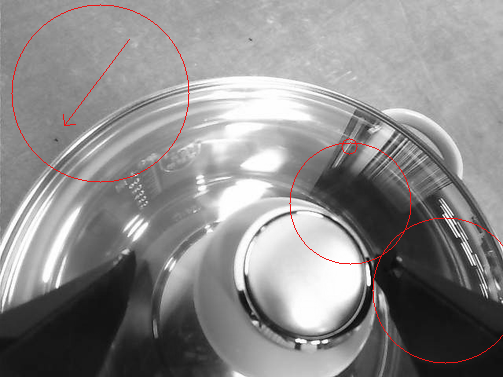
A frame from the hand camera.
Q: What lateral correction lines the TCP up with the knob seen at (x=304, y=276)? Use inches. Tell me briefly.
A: Estimate: 0.6 inches right.
